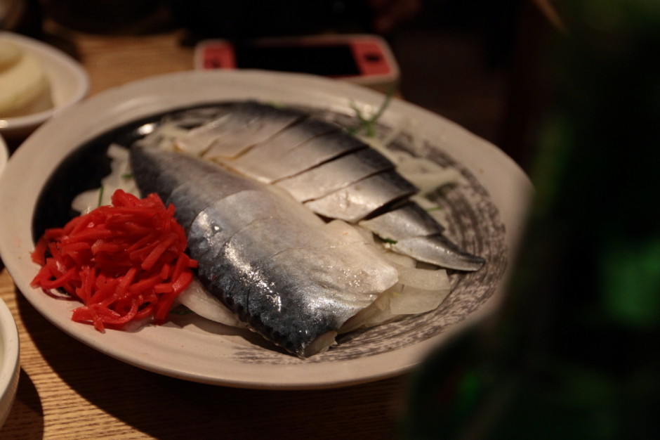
- What's the overall length of the smartphone @ 307,57? No need to be exact.
- Roughly 13 cm at its longest.
- 3 cm of clearance, enough for the raw fish fillet @ 265,251? (Y/N)
- N
- The shredded red pickled ginger @ 117,261 — how wide is it in reality? No need to be exact.
- It's about 6 cm across.
- What gripper opening do I need for the green herb garnish @ 371,119? No need to be exact.
- I'd put it at 2 cm.
- quick check: the shredded red pickled ginger @ 117,261 or the smartphone @ 307,57 closer to cam?
- Closer: the shredded red pickled ginger
- how far is the green herb garnish @ 371,119 from the shredded red pickled ginger @ 117,261 in real life
No need to be exact.
- Estimated: 18 cm.
